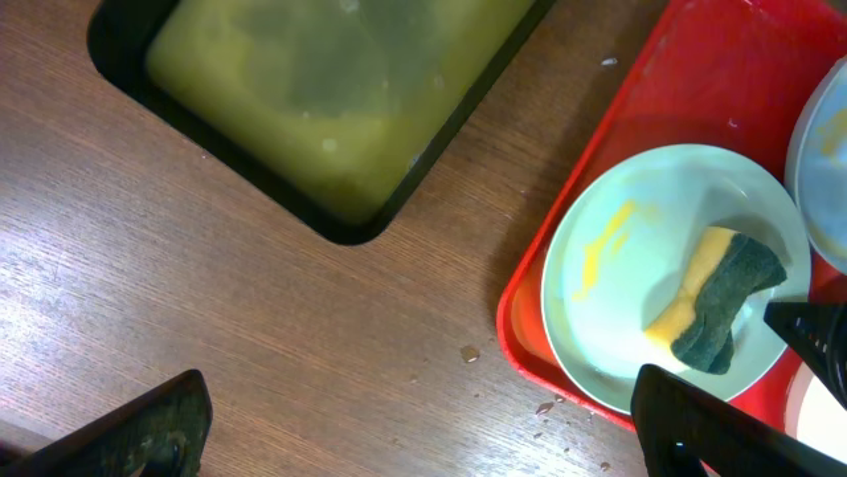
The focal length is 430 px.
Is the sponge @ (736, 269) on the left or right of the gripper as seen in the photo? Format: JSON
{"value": "right"}
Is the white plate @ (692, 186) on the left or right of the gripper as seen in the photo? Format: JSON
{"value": "right"}
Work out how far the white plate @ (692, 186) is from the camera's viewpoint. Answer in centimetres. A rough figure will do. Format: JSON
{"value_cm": 29}
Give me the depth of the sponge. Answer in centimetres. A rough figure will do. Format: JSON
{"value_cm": 28}
